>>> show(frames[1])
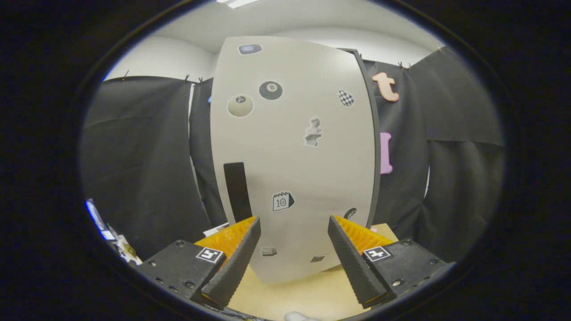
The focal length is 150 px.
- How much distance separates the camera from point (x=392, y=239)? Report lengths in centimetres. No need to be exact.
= 57
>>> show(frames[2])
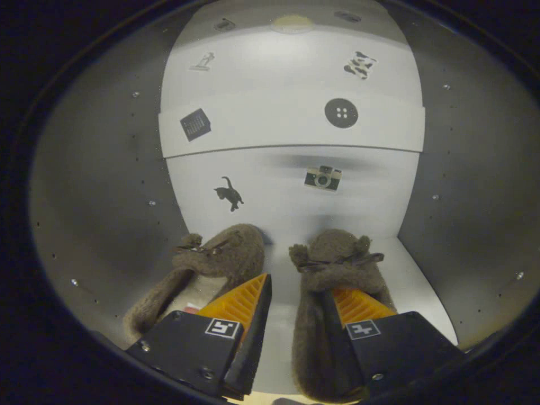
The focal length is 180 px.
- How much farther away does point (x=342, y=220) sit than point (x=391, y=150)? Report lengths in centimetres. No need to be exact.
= 6
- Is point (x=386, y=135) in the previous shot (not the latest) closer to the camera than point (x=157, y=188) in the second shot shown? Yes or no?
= No.
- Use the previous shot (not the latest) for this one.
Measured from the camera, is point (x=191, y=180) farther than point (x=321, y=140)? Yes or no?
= Yes.
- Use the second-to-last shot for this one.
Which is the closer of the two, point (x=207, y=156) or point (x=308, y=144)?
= point (x=308, y=144)
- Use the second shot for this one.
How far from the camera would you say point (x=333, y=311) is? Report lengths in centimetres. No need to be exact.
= 8
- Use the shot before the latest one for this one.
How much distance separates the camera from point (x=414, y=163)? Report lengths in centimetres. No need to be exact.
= 78
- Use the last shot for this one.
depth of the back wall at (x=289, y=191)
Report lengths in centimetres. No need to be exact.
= 23
